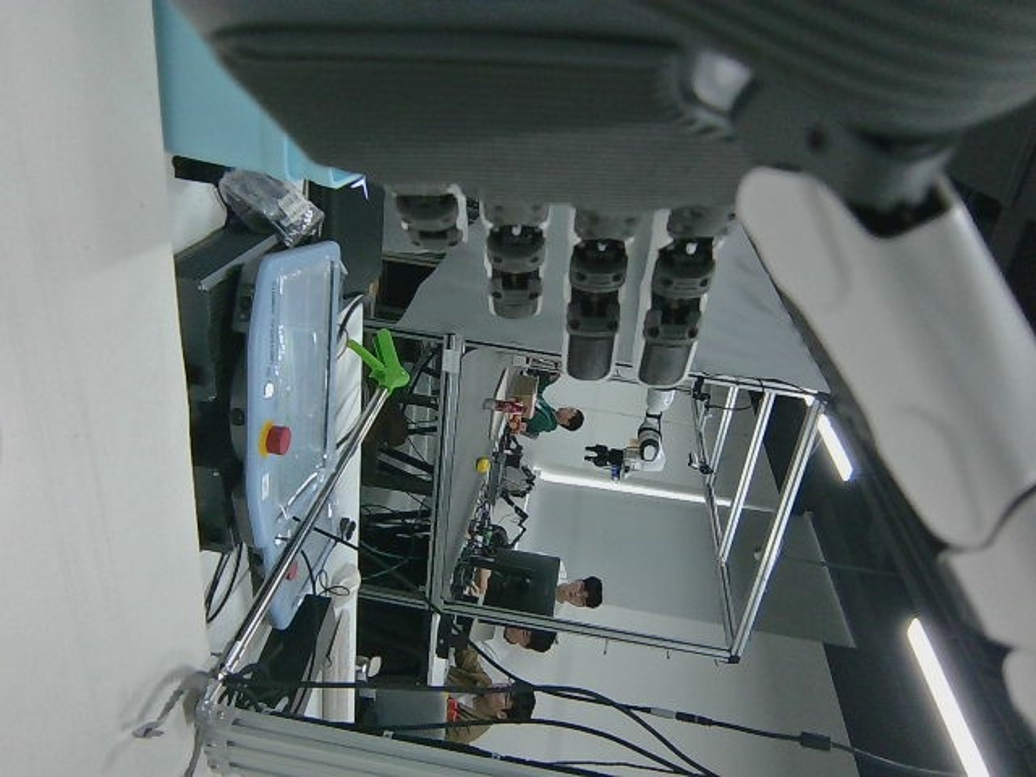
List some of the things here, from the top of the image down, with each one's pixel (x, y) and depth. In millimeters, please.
1. light blue plastic bin: [206, 115]; 509 mm
2. clear plastic bag: [263, 201]; 765 mm
3. green clamp: [386, 368]; 1241 mm

